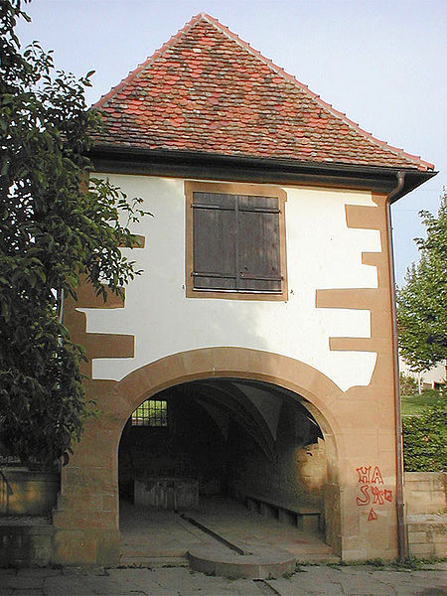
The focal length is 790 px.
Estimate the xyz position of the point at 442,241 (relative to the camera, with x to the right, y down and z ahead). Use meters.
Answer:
(5.25, -1.35, 18.98)

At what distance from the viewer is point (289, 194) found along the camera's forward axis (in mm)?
11094

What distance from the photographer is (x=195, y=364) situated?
10.4 meters

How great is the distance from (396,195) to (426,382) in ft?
84.2

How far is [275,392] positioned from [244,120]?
4.02 meters

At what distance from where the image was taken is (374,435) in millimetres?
10789

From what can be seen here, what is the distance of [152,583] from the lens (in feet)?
29.9

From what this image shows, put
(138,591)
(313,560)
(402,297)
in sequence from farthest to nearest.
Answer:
(402,297) → (313,560) → (138,591)

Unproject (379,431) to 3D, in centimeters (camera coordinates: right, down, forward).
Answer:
(214, 182, 1081)

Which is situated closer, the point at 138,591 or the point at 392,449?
the point at 138,591

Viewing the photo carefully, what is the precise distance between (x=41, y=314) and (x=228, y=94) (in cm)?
640

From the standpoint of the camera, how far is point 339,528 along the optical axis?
10500 mm

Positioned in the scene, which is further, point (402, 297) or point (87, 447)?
point (402, 297)

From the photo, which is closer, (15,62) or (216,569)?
(15,62)

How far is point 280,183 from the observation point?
11.1 metres

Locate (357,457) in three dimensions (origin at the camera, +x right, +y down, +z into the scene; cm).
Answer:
(180, 215, 1068)

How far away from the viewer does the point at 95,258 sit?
24.2 ft

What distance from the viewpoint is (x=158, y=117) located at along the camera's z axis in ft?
36.7

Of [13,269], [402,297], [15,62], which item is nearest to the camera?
[13,269]

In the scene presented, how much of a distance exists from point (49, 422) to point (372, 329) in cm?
550

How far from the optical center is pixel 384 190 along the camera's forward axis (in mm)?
11383

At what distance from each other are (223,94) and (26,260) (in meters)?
6.68

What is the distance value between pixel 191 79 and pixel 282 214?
2.75m
